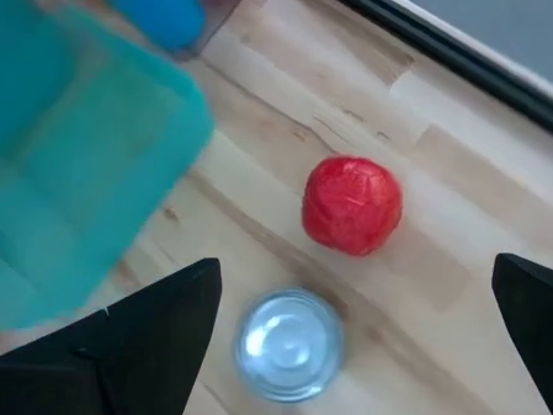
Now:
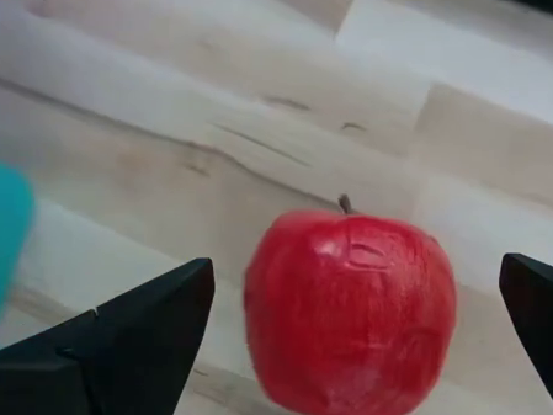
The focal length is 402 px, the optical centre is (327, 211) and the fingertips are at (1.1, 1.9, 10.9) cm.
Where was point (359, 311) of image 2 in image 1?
[354, 187]
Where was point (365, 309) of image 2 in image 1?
[356, 187]
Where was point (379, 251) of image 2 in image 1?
[370, 171]
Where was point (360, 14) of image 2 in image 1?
[405, 81]
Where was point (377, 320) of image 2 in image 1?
[360, 193]
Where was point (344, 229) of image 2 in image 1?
[357, 161]
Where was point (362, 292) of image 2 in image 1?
[357, 181]
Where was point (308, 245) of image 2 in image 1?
[341, 162]
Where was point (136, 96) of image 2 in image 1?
[278, 93]
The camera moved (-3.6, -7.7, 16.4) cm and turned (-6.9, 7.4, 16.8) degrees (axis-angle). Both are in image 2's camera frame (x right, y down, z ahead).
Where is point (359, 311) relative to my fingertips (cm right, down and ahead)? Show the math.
In image 1: (354, 187)
Lens distortion: small
Without the rotation = (354, 187) rotated by (6.9, -7.4, -16.8) degrees = (287, 139)
Shift in y = 139 - 311 = -172 px
Pixels from centre = 139 - 211 = -72 px
Depth = (focal length · move down - pixels from centre · move ahead) / shift = (402 · (-7.7) - (-72) · 16.4) / (-172) = (-3095.4 - (-1180.8)) / (-172) = -1914.6 / (-172) = 11.1 cm
Right of the camera = (x - centre x) · depth / focal length = (359 - 327) · 11.1 / 402 = 0.9 cm
Down from the camera = (y - centre y) · depth / focal length = (311 - 211) · 11.1 / 402 = 2.8 cm
From the fingertips = (right, down, depth) - fingertips = (0.9, 2.8, 11.1) - (1.1, 1.9, 10.9) = (-0.2, 0.9, 0.2) cm
If I closed now, would that point be between the fingertips? maybe
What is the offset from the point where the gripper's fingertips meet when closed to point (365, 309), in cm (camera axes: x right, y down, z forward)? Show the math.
In image 1: (356, 187)
Lens distortion: small
Without the rotation = (356, 187) rotated by (6.9, -7.4, -16.8) degrees = (289, 139)
Shift in y = 139 - 309 = -170 px
Pixels from centre = 139 - 211 = -72 px
Depth = (focal length · move down - pixels from centre · move ahead) / shift = (402 · (-7.7) - (-72) · 16.4) / (-170) = (-3095.4 - (-1180.8)) / (-170) = -1914.6 / (-170) = 11.3 cm
Right of the camera = (x - centre x) · depth / focal length = (365 - 327) · 11.3 / 402 = 1.1 cm
Down from the camera = (y - centre y) · depth / focal length = (309 - 211) · 11.3 / 402 = 2.8 cm
From the fingertips = (right, down, depth) - fingertips = (1.1, 2.8, 11.3) - (1.1, 1.9, 10.9) = (0.0, 0.9, 0.4) cm
If I closed now, would that point be between the fingertips? maybe
